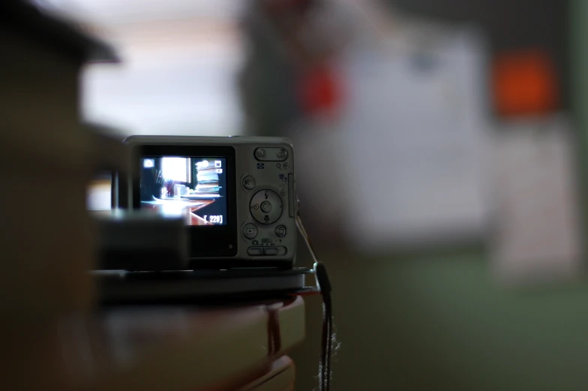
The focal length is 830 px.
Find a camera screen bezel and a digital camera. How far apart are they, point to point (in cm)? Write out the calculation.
Camera screen bezel: pixel (201, 233), depth ≈ 35.8 cm
Digital camera: pixel (219, 196), depth ≈ 36.2 cm
Offset across the image ≈ 1.8 cm
Depth offset = 36.2 − 35.8 = 0.4 cm
Total distance = √(offset across the image² + depth offset²) = √(1.8² + 0.4²) = 1.8 cm
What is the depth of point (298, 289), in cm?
33.4
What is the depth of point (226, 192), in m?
0.364
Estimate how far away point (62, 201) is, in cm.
23.4
